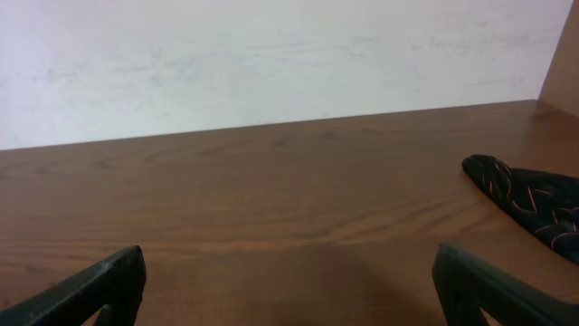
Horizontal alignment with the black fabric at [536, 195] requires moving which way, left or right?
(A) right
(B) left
A
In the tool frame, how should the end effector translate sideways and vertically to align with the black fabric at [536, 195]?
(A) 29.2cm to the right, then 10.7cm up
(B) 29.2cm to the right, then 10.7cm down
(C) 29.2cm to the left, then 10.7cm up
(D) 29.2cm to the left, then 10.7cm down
B
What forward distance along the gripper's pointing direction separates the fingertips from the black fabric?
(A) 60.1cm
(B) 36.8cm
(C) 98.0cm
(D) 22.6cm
D
